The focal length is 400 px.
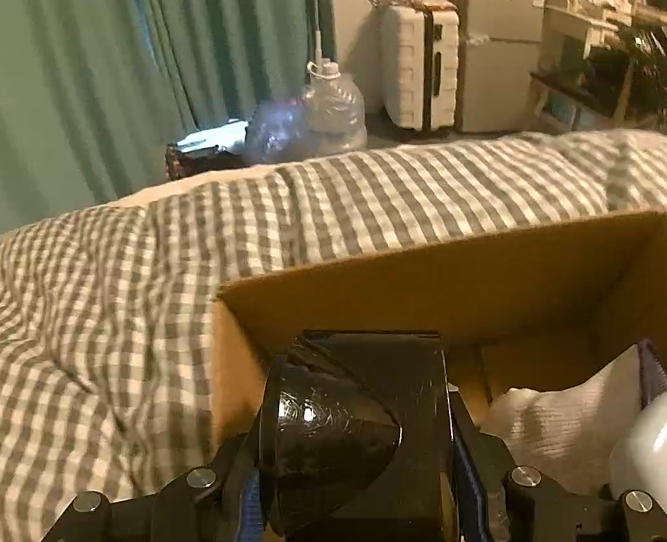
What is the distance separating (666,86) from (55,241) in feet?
5.135

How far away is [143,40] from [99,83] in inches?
24.10

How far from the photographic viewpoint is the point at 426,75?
5.065 ft

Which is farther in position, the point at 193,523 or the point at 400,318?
the point at 400,318

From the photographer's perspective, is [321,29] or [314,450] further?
[321,29]

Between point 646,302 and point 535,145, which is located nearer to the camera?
point 646,302

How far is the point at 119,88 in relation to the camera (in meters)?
1.309

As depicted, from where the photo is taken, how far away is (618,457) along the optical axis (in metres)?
0.089

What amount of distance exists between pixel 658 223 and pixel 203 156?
1852 millimetres

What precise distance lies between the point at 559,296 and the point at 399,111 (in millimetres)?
1673

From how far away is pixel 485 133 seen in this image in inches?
70.14

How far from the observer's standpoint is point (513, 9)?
1362 mm

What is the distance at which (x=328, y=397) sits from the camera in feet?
0.310

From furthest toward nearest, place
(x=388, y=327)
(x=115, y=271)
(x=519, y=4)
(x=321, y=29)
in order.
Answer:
(x=321, y=29) → (x=519, y=4) → (x=115, y=271) → (x=388, y=327)

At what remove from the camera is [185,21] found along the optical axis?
5.326 ft

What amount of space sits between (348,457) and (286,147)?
1659 millimetres

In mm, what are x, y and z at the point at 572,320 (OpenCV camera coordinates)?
(156, 30, 224)

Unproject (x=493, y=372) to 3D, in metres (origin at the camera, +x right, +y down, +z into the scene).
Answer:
(0.095, 0.059, 0.217)

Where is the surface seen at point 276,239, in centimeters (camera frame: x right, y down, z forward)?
(-4.5, -2.5, 31.5)

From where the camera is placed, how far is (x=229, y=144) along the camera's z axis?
1839 mm

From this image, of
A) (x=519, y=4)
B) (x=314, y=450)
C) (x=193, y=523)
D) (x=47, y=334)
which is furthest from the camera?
(x=519, y=4)

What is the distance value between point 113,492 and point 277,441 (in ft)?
0.560

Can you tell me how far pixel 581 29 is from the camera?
137.4 centimetres
